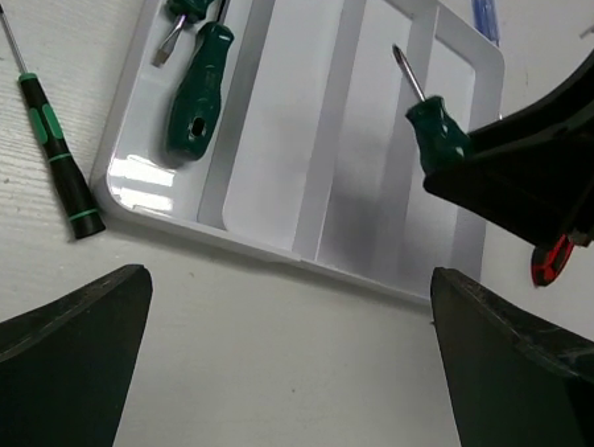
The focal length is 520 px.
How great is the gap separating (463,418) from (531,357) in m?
0.04

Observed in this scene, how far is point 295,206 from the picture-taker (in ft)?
1.30

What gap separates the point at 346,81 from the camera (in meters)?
0.41

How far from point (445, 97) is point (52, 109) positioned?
0.36 meters

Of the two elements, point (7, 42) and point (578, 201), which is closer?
point (578, 201)

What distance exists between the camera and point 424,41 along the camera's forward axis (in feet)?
1.54

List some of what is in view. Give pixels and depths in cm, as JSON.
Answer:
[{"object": "thin green-and-black precision driver", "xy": [53, 150], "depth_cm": 29.5}, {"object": "blue-handled driver", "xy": [485, 15], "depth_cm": 54.4}, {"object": "white tray", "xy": [291, 123], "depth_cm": 40.0}]

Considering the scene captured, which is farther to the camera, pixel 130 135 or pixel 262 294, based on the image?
pixel 262 294

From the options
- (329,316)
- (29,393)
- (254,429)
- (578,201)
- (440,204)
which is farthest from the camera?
(440,204)

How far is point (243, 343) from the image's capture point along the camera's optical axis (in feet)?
1.21

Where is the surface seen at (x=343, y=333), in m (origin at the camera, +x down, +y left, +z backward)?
(0.089, -0.038, -0.419)

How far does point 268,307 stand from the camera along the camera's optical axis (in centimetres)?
38.2

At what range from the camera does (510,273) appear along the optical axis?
0.55 m

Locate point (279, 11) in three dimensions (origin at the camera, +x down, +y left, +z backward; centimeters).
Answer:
(-16.5, 1.4, -40.1)

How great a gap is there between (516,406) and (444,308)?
1.93 inches

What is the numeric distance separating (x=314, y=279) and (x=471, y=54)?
11.66 inches

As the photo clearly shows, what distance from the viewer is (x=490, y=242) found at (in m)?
0.54

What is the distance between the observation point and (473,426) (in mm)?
113
